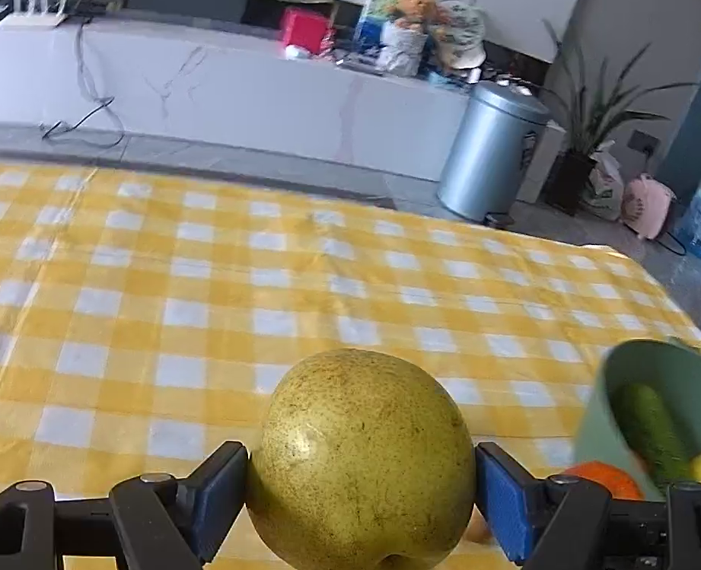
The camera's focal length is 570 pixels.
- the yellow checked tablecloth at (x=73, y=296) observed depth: 36.6 cm.
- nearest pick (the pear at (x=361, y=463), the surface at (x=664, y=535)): The surface at (x=664, y=535).
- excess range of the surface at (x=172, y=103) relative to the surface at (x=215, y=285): 117.4 cm.
